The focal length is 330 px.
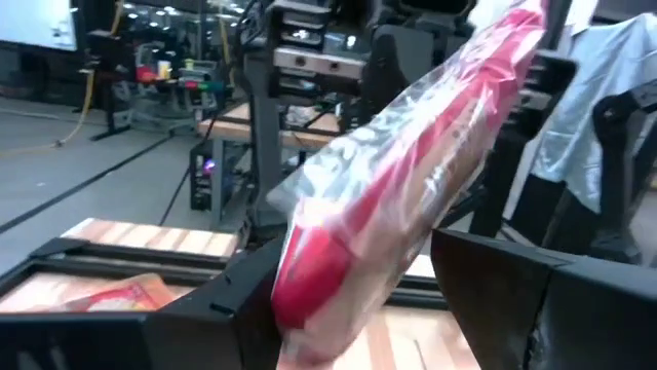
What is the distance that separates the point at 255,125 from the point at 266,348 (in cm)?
49.5

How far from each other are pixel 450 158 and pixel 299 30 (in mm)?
168

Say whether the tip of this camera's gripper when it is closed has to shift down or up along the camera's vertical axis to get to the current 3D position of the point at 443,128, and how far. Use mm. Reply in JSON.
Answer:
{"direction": "up", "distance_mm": 34}

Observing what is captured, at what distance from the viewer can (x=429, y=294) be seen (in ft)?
1.946

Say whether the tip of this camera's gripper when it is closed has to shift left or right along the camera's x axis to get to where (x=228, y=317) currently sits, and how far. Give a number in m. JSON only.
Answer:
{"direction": "left", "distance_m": 0.029}

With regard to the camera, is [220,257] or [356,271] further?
[220,257]

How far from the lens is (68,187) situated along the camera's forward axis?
238.7cm

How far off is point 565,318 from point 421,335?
1.728 feet

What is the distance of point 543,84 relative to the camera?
8.38 inches

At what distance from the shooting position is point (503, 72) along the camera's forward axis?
0.091m

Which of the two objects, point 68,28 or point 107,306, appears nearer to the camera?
point 107,306

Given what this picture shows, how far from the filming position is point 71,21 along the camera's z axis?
3.084m

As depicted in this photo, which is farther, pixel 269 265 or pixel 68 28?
pixel 68 28

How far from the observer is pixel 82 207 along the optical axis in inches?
87.81

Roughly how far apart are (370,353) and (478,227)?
11.02 inches

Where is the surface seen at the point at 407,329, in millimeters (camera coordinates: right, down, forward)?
(121, 225, 529)

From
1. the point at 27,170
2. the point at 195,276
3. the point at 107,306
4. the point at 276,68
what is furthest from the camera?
the point at 27,170

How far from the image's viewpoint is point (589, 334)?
0.147 feet

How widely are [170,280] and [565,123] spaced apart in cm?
318.6

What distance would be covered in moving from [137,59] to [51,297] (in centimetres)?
332.2

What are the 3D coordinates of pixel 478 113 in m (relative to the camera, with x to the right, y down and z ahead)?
(0.038, -0.019, 0.086)

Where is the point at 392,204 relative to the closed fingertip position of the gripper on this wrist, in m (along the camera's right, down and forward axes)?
(0.004, -0.015, -0.033)

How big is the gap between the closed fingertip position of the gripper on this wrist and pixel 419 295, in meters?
0.530

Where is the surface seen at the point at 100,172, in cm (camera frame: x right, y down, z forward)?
(-194.8, -13.7, 277.2)

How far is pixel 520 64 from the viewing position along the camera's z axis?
0.311 feet

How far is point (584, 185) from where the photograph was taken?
2.496 metres

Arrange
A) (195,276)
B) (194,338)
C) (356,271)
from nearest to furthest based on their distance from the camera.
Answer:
(194,338)
(356,271)
(195,276)
